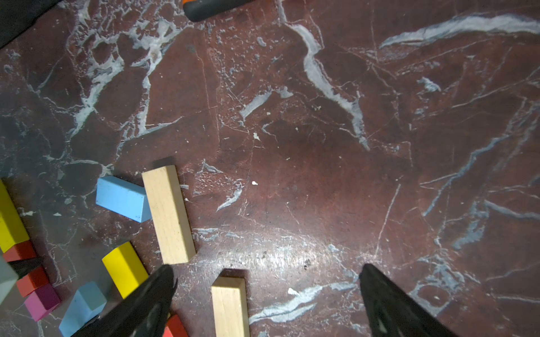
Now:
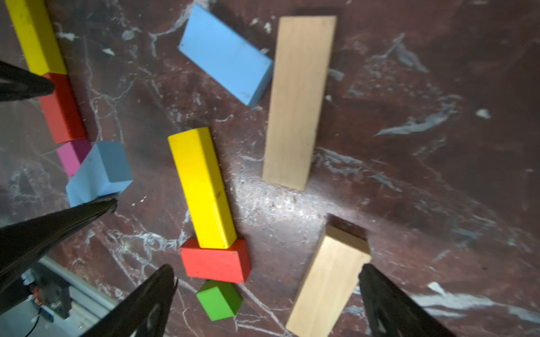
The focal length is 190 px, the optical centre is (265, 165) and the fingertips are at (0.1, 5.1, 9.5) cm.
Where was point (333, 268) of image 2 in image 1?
[224, 308]
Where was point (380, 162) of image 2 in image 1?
[226, 225]
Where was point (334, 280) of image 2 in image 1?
[229, 317]
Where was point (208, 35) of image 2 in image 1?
[109, 192]
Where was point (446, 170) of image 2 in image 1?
[256, 217]
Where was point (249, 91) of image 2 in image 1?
[139, 214]
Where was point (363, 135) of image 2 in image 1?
[211, 213]
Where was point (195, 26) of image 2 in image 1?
[101, 189]
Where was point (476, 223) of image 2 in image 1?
[285, 240]
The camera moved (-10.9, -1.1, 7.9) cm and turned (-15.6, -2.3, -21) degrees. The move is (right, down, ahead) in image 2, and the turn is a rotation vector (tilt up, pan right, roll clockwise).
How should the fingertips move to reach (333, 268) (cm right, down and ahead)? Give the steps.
Same point in image 1: (224, 308)
Lens distortion: small
Without the rotation = (224, 308) rotated by (15.6, 2.3, 21) degrees = (204, 221)
Disparity in x = 204 - 333 = -129 px
Pixels from centre = 204 - 265 = -61 px
Depth = (focal length * move right - pixels from centre * move ahead) / disparity = (190 * (-10.9) - (-61) * 7.9) / (-129) = (-2071 - (-481.9)) / (-129) = -1589.1 / (-129) = 12.3 cm
Right of the camera ~ 4.4 cm
Down from the camera ~ 6.2 cm
From the fingertips = (right, down, depth) - fingertips = (4.4, 6.2, 12.3) - (0.1, 5.1, 9.5) = (4.3, 1.1, 2.8) cm
If I closed now, would that point be between the fingertips? no
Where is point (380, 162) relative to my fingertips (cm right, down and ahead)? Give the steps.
Same point in image 1: (226, 225)
Lens distortion: small
Without the rotation = (226, 225) rotated by (15.6, 2.3, 21) degrees = (226, 157)
Disparity in x = 226 - 380 = -154 px
Pixels from centre = 226 - 265 = -39 px
Depth = (focal length * move right - pixels from centre * move ahead) / disparity = (190 * (-10.9) - (-39) * 7.9) / (-154) = (-2071 - (-308.1)) / (-154) = -1762.9 / (-154) = 11.4 cm
Right of the camera = (x - centre x) * depth / focal length = (380 - 265) * 11.4 / 190 = 6.9 cm
Down from the camera = (y - centre y) * depth / focal length = (162 - 165) * 11.4 / 190 = -0.2 cm
From the fingertips = (right, down, depth) - fingertips = (6.9, -0.2, 11.4) - (0.1, 5.1, 9.5) = (6.8, -5.3, 1.9) cm
If I closed now, would that point be between the fingertips? no
